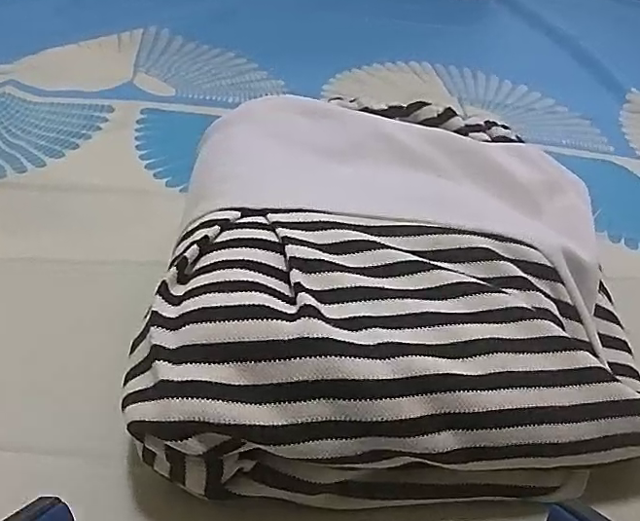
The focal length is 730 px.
> Point to the folded black-and-white striped garment.
(392, 353)
